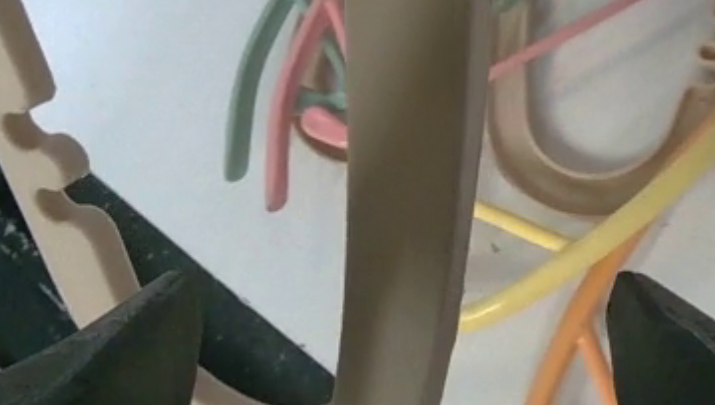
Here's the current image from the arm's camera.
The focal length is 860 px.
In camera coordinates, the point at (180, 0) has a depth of 39 cm.
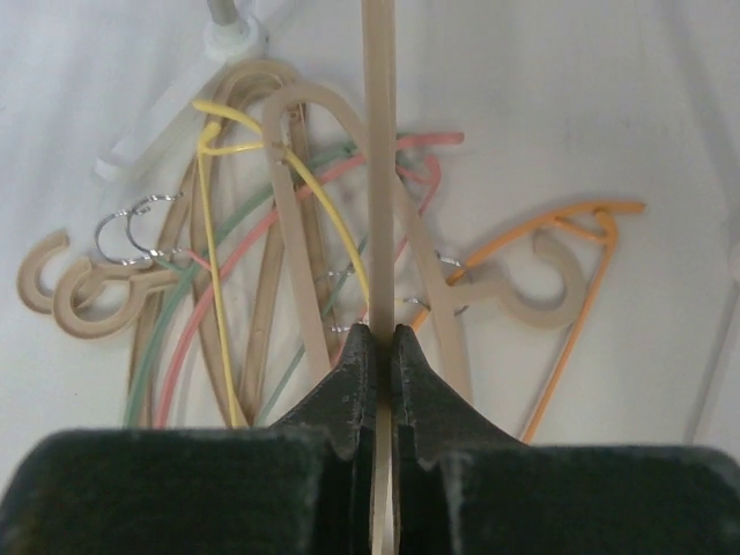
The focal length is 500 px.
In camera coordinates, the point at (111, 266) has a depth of 43 cm.
